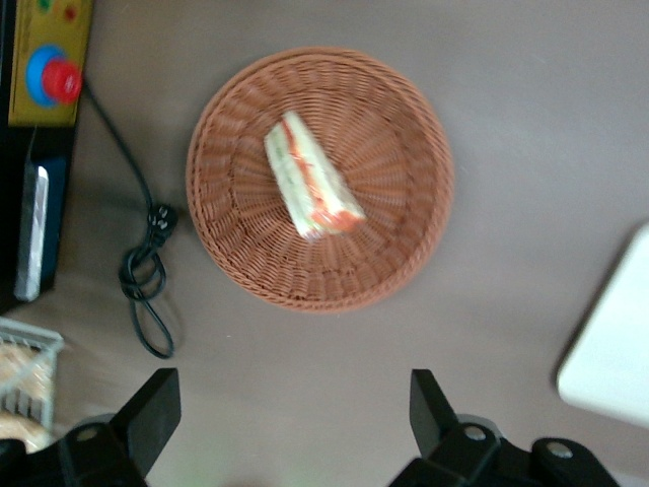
Q1. Between the point at (x=182, y=142) and the point at (x=552, y=404), which is nearer the lens?
A1. the point at (x=182, y=142)

Q2. Which is closer to the camera if you compare the point at (x=351, y=260) and the point at (x=438, y=201)?
A2. the point at (x=438, y=201)

Q3. Can you tell how far the point at (x=263, y=232) is from the camera in m?
A3. 0.492m

Q4. What is the depth value of the point at (x=588, y=205) in m?
A4. 0.477m

Q5. the depth at the point at (x=379, y=215) in m?
A5. 0.478m

Q6. Tell me how far it is between the point at (x=588, y=205) and the point at (x=379, y=215). Use m.
A6. 0.256m

Q7. Give the 3D distance separating the point at (x=182, y=142) and the point at (x=552, y=404). Use m.
A7. 0.618m

Q8. If you measured straight from the point at (x=438, y=201) to the point at (x=263, y=232) with a ruler, what would you get in m?
A8. 0.214m

